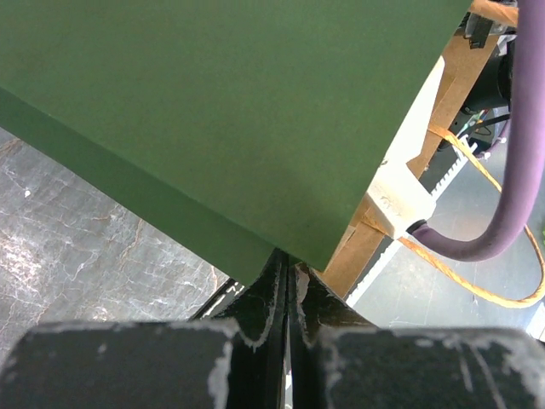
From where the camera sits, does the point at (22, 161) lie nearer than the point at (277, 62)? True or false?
False
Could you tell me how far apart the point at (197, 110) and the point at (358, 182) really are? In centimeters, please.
5.9
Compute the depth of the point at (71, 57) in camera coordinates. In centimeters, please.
14.0
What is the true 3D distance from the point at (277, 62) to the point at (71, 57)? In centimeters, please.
7.9
